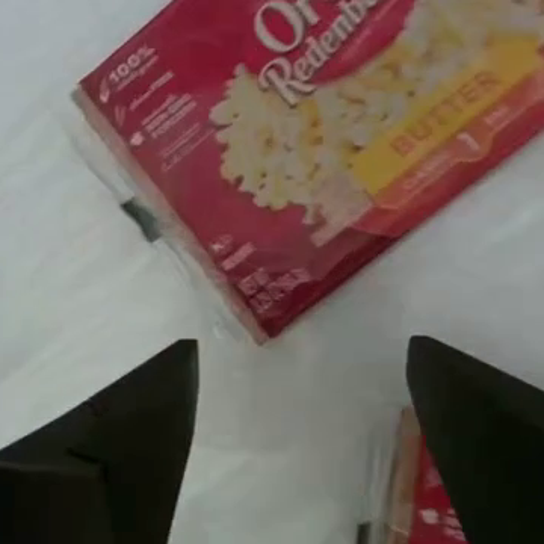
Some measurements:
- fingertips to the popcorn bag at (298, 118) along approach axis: 58mm
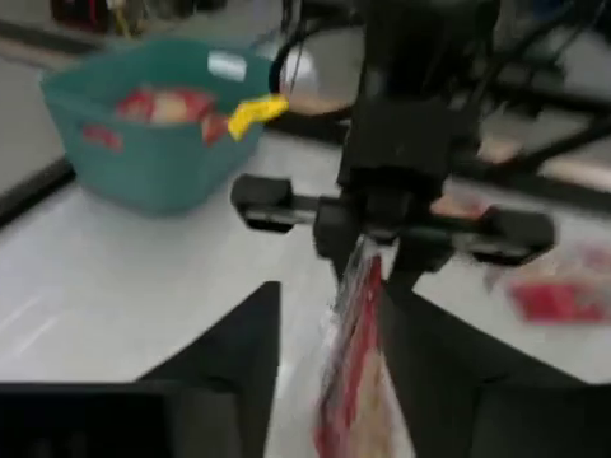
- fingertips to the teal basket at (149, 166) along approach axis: 305mm
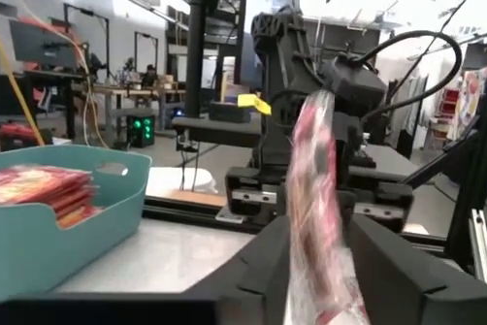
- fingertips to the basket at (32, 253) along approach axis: 178mm
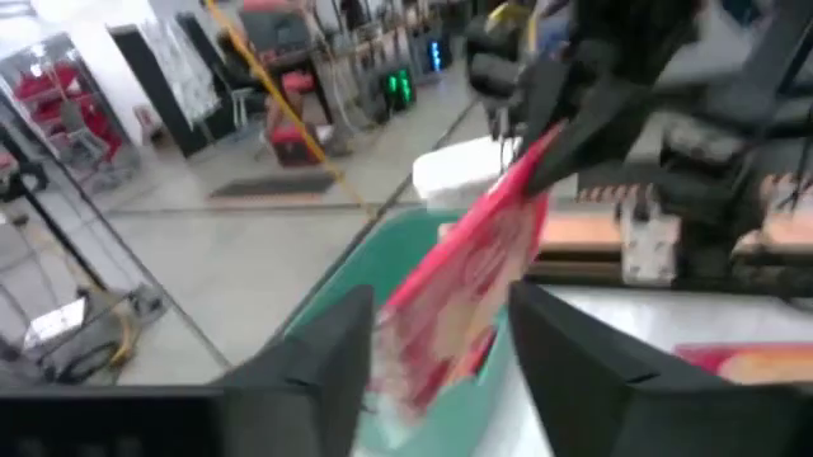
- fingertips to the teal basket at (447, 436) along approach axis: 159mm
